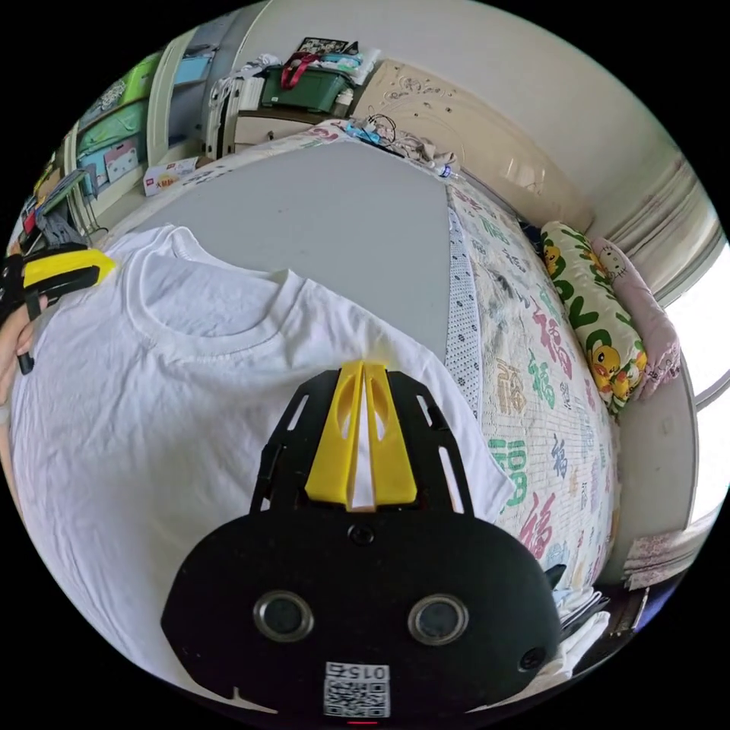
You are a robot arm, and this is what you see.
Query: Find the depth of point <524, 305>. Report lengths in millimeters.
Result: Its depth is about 472 mm.
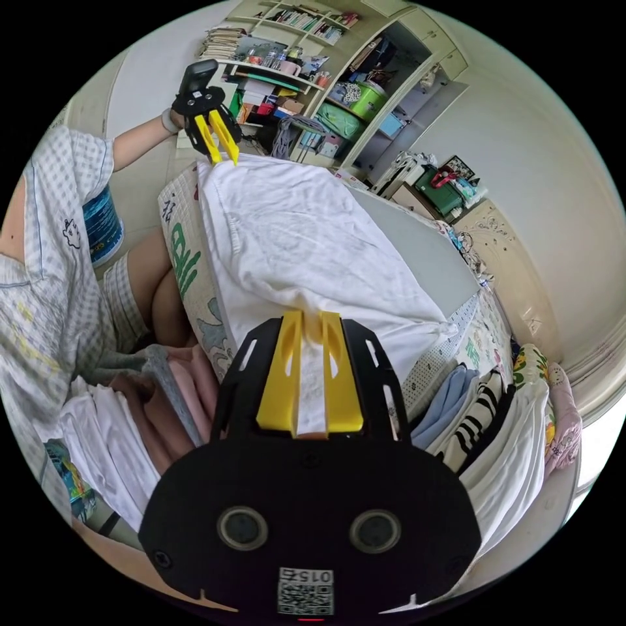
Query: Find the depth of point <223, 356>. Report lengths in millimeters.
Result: Its depth is about 243 mm.
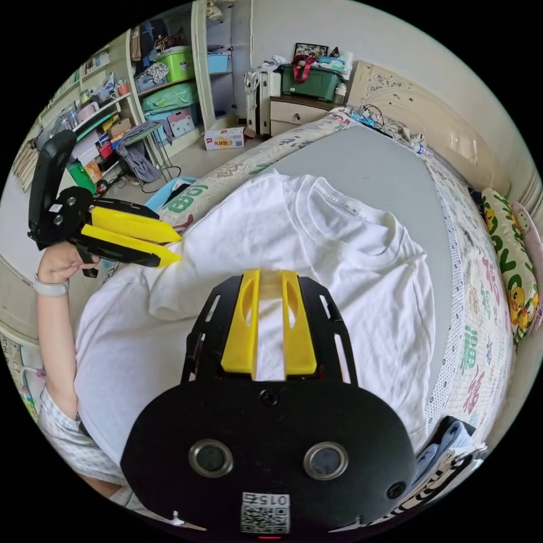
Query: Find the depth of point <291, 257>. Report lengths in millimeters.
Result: Its depth is about 225 mm.
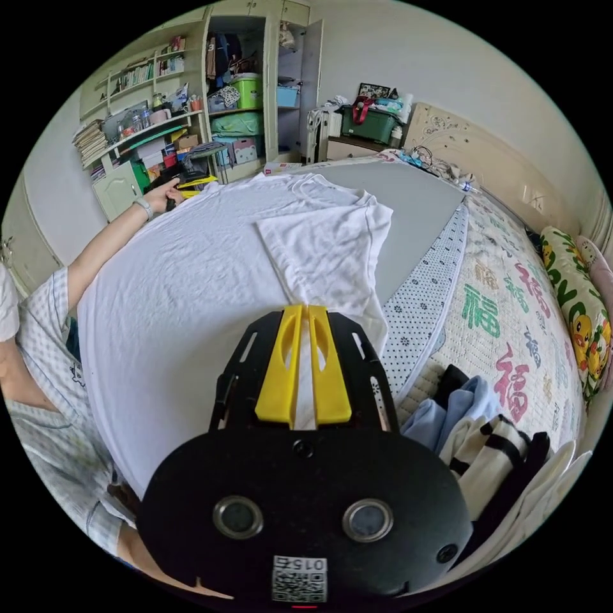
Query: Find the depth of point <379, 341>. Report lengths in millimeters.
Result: Its depth is about 199 mm.
